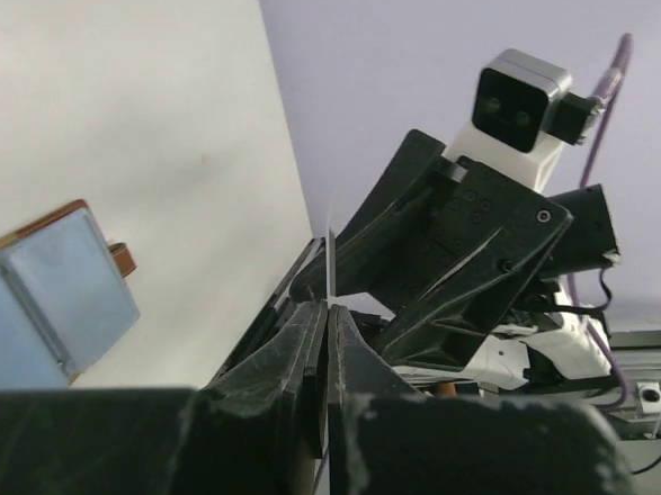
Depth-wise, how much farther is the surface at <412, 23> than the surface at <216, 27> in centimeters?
Roughly 13.2 centimeters.
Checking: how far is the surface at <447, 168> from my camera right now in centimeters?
24.1 centimeters, roughly.
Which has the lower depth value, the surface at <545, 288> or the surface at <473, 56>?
It's the surface at <545, 288>.
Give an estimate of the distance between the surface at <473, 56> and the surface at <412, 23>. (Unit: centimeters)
About 10.7 centimeters, straight-line.
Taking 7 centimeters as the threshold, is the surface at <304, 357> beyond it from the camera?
yes
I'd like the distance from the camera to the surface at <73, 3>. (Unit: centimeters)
Looks like 33.2 centimeters.
